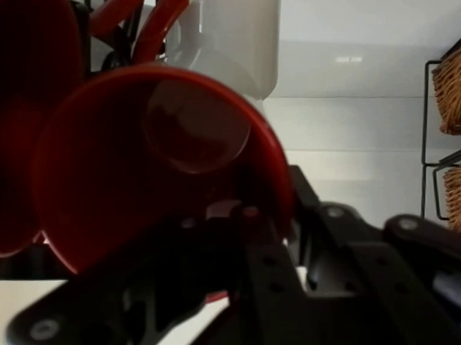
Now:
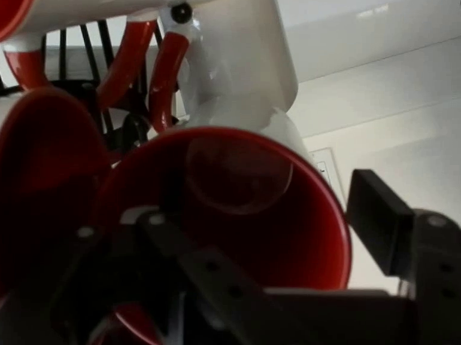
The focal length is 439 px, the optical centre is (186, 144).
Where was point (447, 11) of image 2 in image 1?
[412, 69]
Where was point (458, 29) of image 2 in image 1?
[417, 89]
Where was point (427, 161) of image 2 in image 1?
[358, 200]
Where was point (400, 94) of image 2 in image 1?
[352, 134]
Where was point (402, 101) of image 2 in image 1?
[351, 140]
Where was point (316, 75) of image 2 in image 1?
[282, 94]
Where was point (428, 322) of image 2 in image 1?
on the gripper
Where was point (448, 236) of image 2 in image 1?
on the gripper
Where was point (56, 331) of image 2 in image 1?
on the gripper
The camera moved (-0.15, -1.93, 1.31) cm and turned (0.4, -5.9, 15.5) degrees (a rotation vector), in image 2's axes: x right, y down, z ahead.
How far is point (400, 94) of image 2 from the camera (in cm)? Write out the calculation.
Same point in image 1: (352, 134)
Lens distortion: small
With the camera's turn undone = (352, 134) rotated by (-0.4, 5.9, -15.5) degrees = (396, 84)
Parallax in y = 84 - 94 = -10 px
Pixels from centre = 84 - 144 = -60 px
Depth = (focal length * move down - pixels from centre * move ahead) / parallax = (439 * (-1.93) - (-60) * 1.31) / (-10) = (-847.27 - (-78.6)) / (-10) = -768.67 / (-10) = 76.9 cm
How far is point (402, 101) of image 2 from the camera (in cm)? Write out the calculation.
Same point in image 1: (351, 140)
Lens distortion: small
With the camera's turn undone = (351, 140) rotated by (-0.4, 5.9, -15.5) degrees = (397, 91)
Parallax in y = 91 - 101 = -10 px
Pixels from centre = 91 - 144 = -53 px
Depth = (focal length * move down - pixels from centre * move ahead) / parallax = (439 * (-1.93) - (-53) * 1.31) / (-10) = (-847.27 - (-69.43)) / (-10) = -777.84 / (-10) = 77.8 cm
